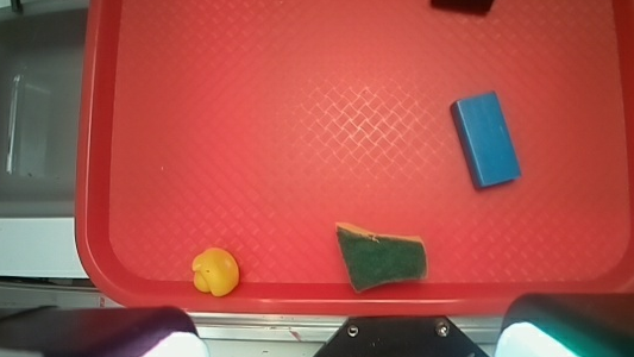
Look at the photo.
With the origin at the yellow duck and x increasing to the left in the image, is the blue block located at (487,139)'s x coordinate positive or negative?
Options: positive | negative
negative
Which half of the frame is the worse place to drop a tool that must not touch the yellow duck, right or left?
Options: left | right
left
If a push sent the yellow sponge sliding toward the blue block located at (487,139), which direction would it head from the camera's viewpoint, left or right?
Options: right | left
right
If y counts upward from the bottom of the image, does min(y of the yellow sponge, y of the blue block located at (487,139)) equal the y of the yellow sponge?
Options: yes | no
yes
